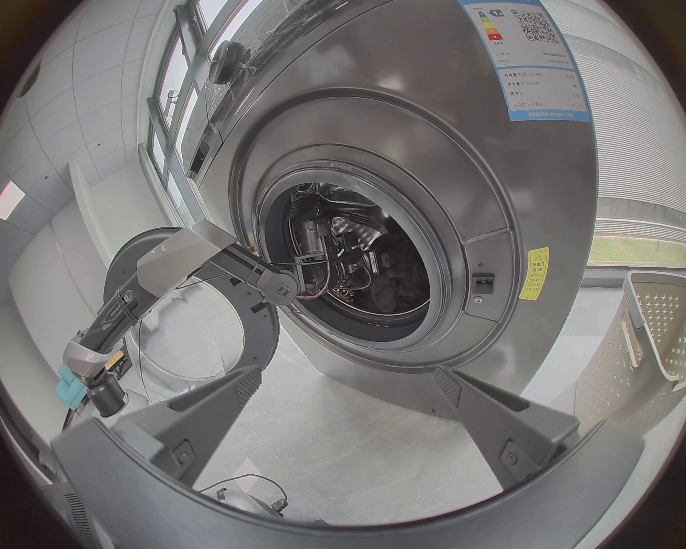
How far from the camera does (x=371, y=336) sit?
1.088 feet

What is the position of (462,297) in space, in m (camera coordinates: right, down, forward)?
(0.123, 0.024, 0.174)

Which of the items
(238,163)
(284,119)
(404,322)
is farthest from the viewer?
(404,322)

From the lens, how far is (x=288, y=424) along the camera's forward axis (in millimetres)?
508

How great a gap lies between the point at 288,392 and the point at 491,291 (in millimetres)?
736

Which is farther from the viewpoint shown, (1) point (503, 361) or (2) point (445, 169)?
(1) point (503, 361)

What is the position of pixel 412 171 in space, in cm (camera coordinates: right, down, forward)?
(5.5, -8.2, 13.2)

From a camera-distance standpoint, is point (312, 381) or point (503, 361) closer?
point (503, 361)

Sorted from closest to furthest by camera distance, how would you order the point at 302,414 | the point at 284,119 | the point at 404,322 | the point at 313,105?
the point at 313,105
the point at 284,119
the point at 404,322
the point at 302,414

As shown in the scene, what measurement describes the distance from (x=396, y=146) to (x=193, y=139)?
1.154 ft

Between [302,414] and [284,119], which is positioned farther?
[302,414]

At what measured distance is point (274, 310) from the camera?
399 millimetres

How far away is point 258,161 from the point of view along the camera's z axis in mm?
202

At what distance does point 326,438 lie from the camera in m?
0.439

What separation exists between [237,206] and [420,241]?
0.970 feet

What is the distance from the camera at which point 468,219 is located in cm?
13.0

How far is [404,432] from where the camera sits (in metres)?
0.390

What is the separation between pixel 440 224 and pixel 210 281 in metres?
0.390

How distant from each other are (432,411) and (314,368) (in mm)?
463

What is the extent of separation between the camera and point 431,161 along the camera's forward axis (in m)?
0.118

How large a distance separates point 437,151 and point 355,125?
0.069m

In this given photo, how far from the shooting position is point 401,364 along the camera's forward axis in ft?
1.007

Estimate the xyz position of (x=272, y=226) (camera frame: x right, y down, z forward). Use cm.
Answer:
(-11.7, -8.0, 29.0)
